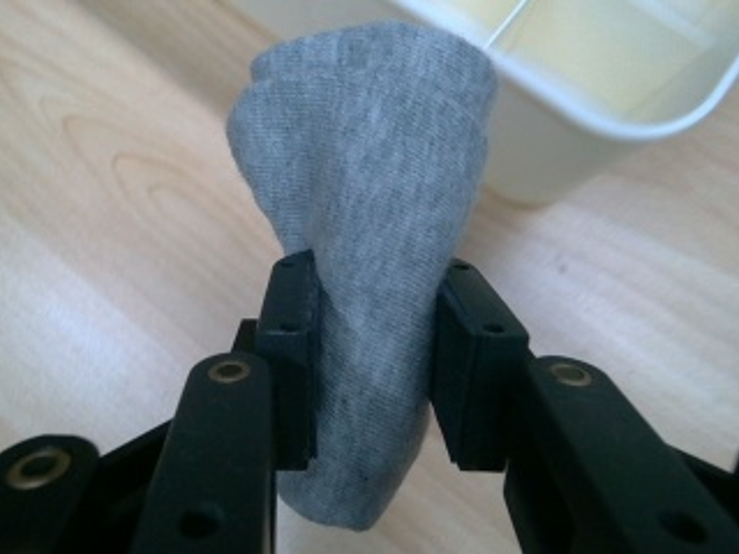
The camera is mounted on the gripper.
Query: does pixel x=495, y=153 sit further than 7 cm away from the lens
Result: Yes.
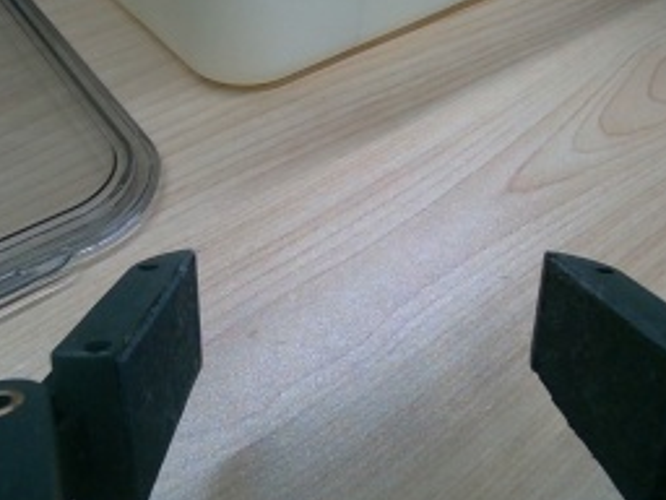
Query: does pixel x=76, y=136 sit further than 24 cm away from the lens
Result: No.
